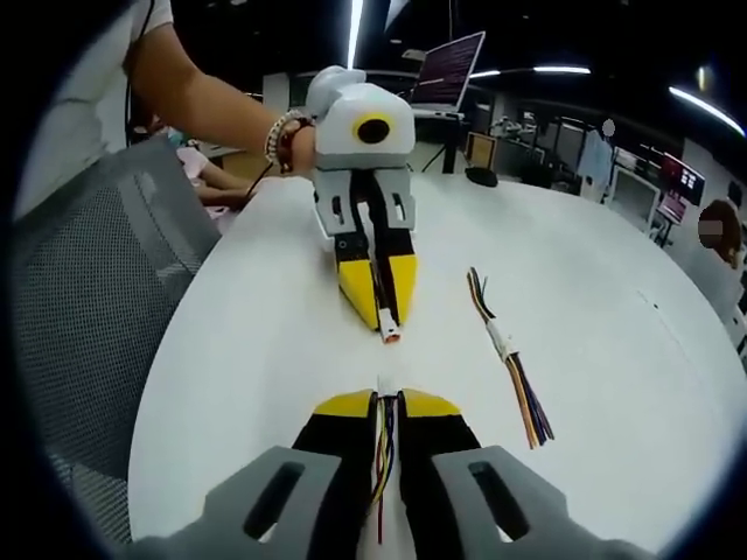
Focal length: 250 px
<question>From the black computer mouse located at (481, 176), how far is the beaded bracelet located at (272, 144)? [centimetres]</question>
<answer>45.1 cm</answer>
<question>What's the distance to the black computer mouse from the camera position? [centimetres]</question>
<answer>48.9 cm</answer>
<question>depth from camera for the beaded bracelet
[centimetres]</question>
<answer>20.3 cm</answer>
